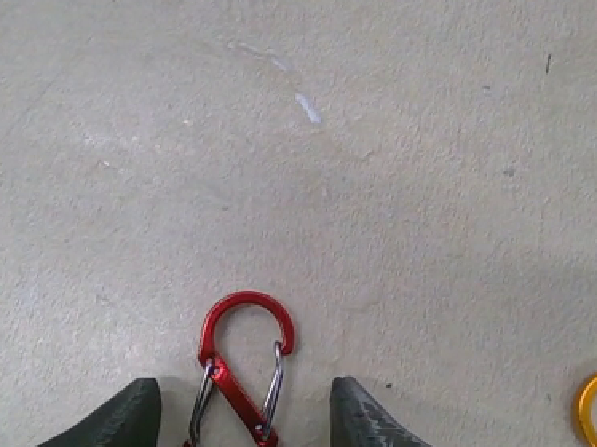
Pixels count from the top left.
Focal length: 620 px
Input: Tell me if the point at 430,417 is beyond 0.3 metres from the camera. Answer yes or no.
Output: no
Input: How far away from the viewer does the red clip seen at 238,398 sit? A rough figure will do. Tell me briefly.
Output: Approximately 0.15 metres.
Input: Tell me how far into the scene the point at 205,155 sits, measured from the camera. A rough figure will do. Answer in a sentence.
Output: The depth is 0.16 metres.
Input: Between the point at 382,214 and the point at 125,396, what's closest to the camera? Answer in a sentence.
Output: The point at 125,396 is closer.
